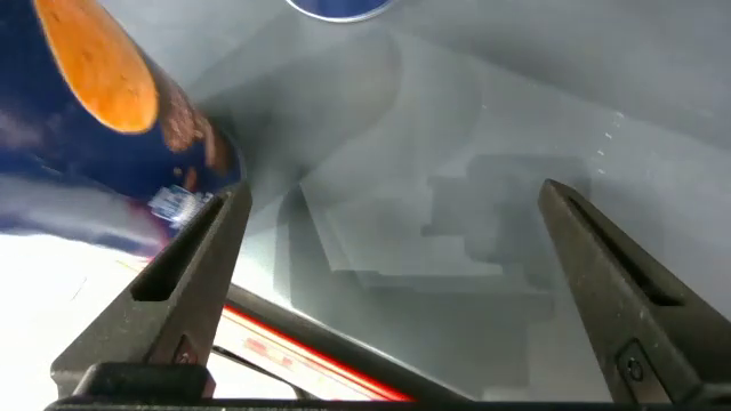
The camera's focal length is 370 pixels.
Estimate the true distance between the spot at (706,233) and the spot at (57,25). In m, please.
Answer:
About 0.212 metres.
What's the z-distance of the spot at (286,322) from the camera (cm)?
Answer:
14.6 centimetres.
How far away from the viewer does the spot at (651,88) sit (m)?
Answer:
That's 0.169 metres.
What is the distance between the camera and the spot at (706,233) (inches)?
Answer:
Somewhere near 5.9 inches.
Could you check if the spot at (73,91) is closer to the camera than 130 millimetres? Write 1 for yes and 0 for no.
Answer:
1
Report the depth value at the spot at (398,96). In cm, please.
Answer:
It's about 16.8 centimetres away.
